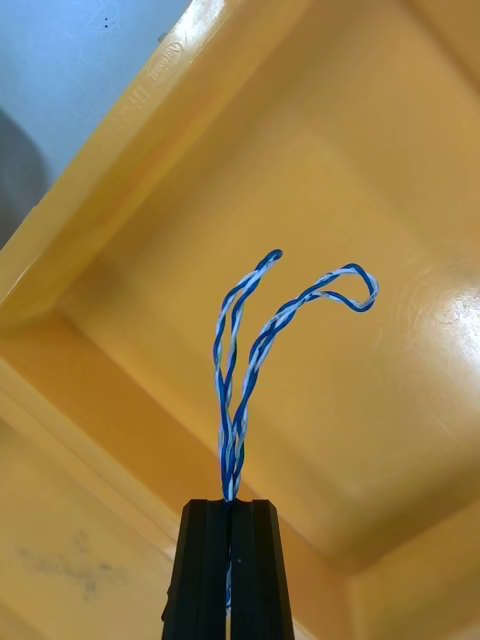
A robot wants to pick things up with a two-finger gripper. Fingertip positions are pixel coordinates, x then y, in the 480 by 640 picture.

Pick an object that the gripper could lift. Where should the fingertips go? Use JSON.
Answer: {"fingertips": [[203, 392], [269, 411]]}

